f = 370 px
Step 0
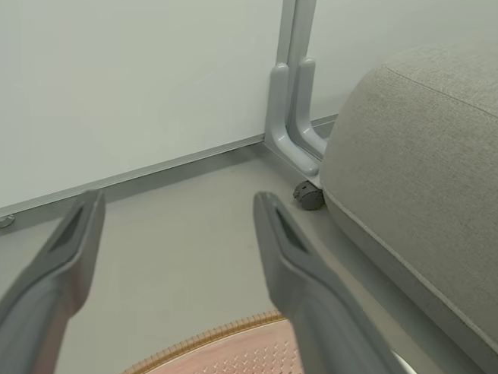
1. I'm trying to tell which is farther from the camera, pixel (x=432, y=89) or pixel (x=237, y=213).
pixel (x=237, y=213)
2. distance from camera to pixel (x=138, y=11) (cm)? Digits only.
55.3
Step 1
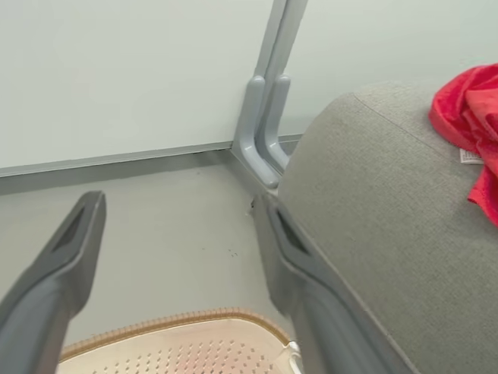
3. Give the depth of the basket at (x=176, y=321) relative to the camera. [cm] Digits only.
39.7
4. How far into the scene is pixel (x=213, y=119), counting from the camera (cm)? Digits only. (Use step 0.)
75.4
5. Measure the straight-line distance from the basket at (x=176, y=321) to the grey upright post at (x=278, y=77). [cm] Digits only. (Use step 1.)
57.2
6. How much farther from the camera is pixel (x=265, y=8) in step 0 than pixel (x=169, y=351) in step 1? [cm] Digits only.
26.2
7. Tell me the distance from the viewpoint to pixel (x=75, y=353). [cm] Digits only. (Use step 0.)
49.8
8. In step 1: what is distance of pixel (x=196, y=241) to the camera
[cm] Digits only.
69.8
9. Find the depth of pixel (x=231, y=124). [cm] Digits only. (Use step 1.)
82.8
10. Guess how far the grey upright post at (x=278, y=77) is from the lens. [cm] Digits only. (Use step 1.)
80.8
